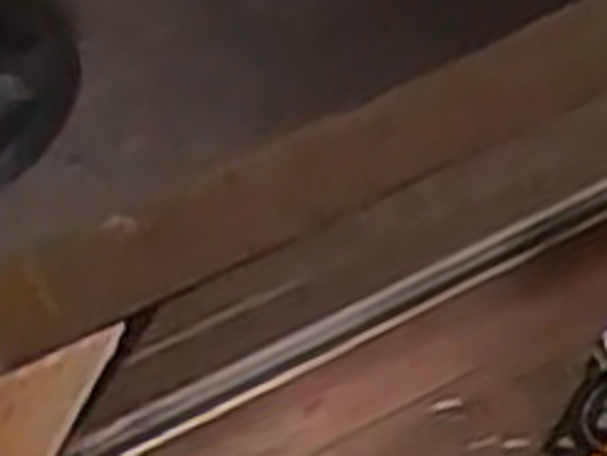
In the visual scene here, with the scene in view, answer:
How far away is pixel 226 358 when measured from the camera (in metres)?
0.746

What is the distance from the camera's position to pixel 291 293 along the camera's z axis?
75.2 centimetres

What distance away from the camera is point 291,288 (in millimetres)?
753

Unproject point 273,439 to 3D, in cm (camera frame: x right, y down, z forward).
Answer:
(-1.5, 10.5, 74.3)

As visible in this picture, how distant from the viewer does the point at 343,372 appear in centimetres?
75.5

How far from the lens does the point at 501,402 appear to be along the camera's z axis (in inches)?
29.68

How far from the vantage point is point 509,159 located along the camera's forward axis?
0.800 meters

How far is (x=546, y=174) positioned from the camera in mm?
780

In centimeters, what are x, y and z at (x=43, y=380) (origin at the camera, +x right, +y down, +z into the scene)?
(-12.5, 7.4, 74.3)

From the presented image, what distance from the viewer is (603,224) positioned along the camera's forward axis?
0.782 m

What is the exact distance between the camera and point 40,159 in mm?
2087
